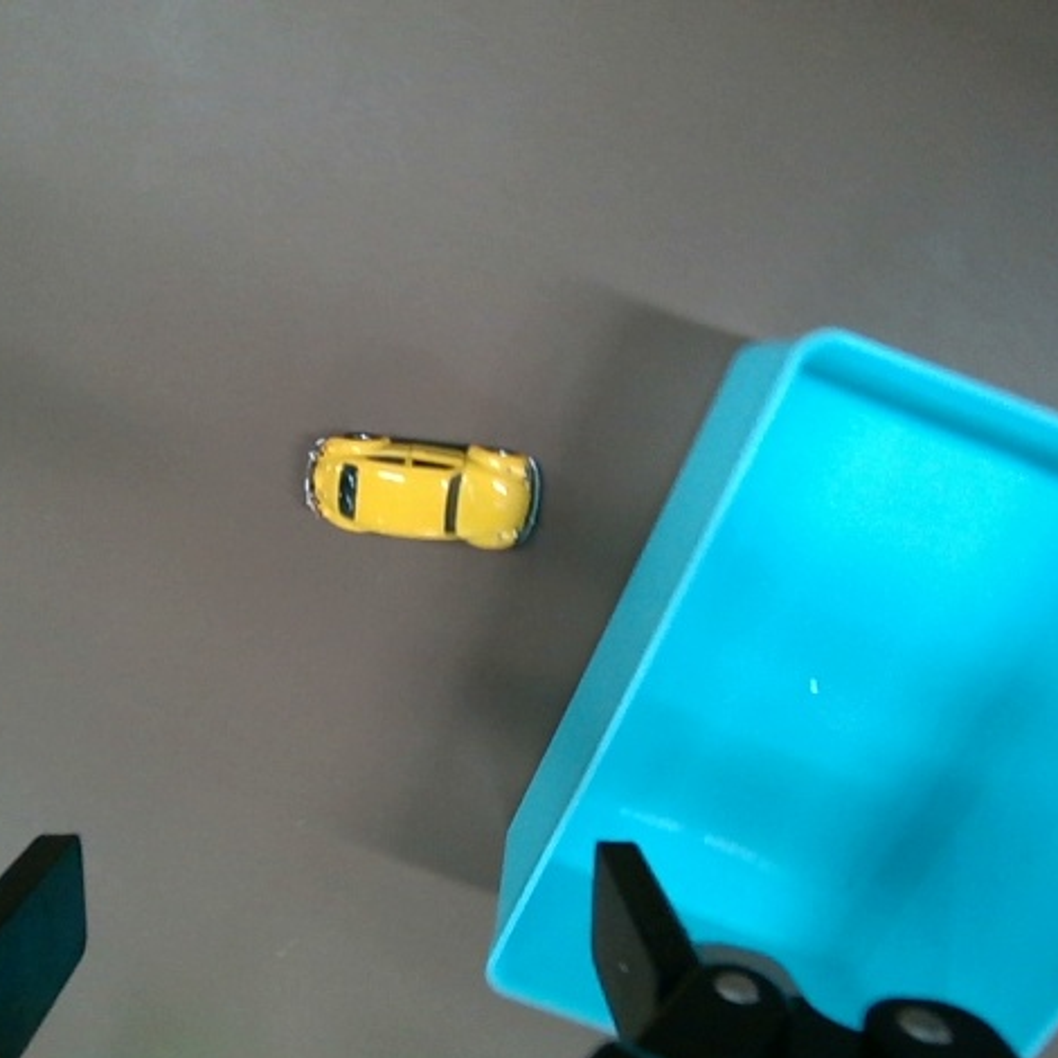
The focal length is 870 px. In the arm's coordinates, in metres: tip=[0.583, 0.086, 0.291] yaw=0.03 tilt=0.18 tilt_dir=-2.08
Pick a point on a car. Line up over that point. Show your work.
Car: at (417, 487)
Going straight down, the gripper lands at: (426, 521)
Gap right in the image ≈ -0.004 m
Gap up in the image ≈ 0.017 m
Image right, in the arm's axes = (cos(yaw), sin(yaw)) = (cos(0.03), sin(0.03)) = (1.000, 0.030)
Image up, in the arm's axes = (-sin(yaw), cos(yaw)) = (-0.030, 1.000)
Move = gap right * image right + gap up * image up = -0.004 * (1.000, 0.030) + 0.017 * (-0.030, 1.000) = (-0.005, 0.017) m
Target = tip + move = (0.583, 0.086) + (-0.005, 0.017) = (0.578, 0.103) m
Length of the move = sqrt((-0.005)^2 + 0.017^2) = 0.018 m
Lined up before the move (within 0.02 m)? 0.018 < 0.02, so yes
